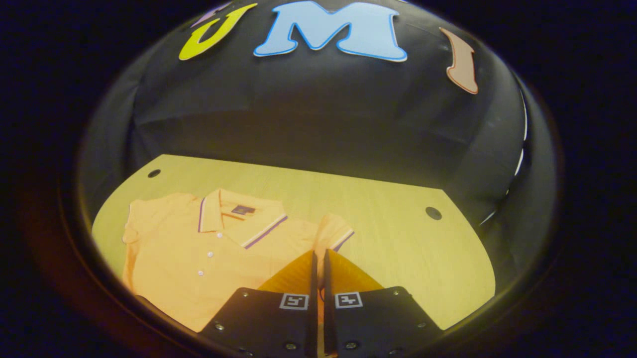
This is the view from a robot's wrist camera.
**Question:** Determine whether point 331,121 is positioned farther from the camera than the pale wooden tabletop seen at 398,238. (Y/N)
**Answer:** Y

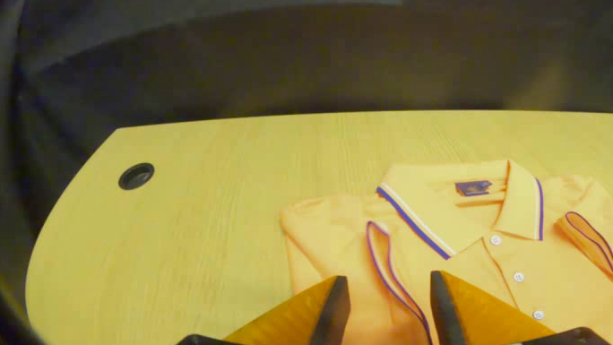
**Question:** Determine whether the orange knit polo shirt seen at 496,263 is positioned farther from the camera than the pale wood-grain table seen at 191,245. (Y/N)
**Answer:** N

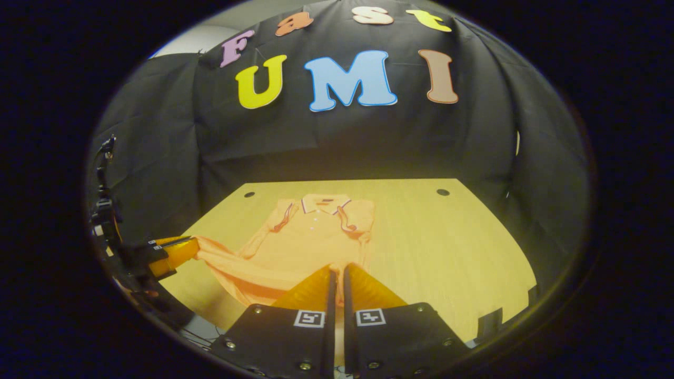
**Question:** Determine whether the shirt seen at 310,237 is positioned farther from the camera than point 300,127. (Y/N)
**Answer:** N

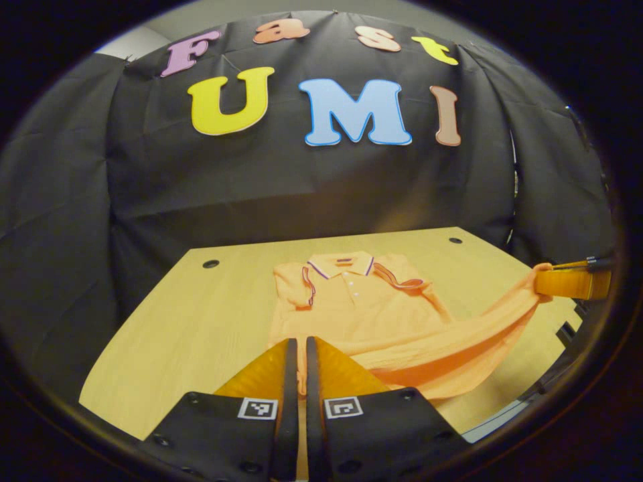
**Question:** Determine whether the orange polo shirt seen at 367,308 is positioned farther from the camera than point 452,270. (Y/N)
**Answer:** N

